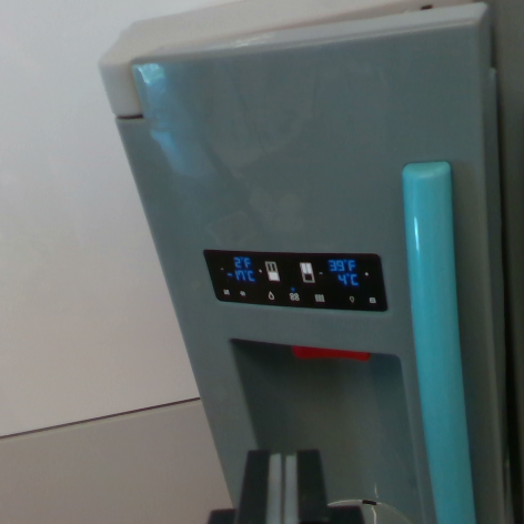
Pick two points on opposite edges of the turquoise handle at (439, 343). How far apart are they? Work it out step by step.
Actual size ≈ 1.8 cm
Edge pixels: (414, 345), (459, 342)
Apparent size = sqrt((459 - 414)^2 + (345 - 342)^2) = 45 px
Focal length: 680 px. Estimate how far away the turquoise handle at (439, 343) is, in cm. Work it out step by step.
Distance from the camera = focal length * actual size / apparent size = 680 * 1.8 / 45 = 27.2 cm
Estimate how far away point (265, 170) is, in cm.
28.1
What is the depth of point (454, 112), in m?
0.24
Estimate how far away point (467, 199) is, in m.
0.26
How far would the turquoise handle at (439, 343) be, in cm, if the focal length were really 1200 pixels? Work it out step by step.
Distance from the camera = focal length * actual size / apparent size = 1200 * 1.8 / 45 = 48.0 cm
